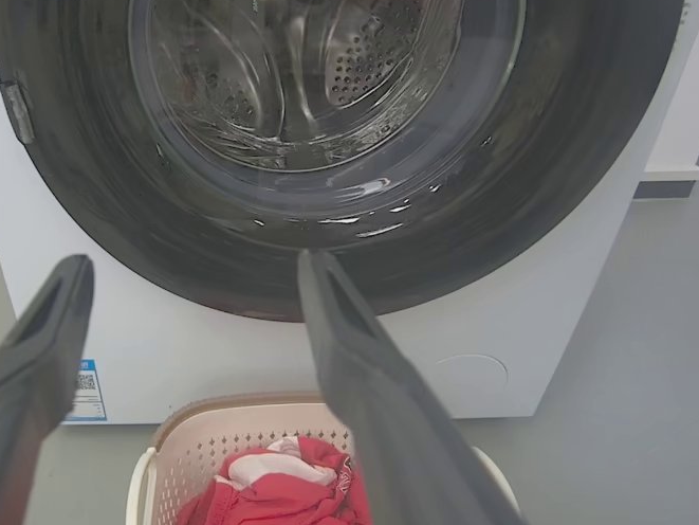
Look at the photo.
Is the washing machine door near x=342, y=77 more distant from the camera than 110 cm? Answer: no
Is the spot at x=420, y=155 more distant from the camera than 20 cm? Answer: yes
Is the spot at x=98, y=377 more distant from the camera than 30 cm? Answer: yes
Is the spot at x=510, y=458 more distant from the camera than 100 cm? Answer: no
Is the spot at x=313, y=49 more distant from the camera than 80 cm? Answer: no
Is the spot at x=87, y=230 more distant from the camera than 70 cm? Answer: no
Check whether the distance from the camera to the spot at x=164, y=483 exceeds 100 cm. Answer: no
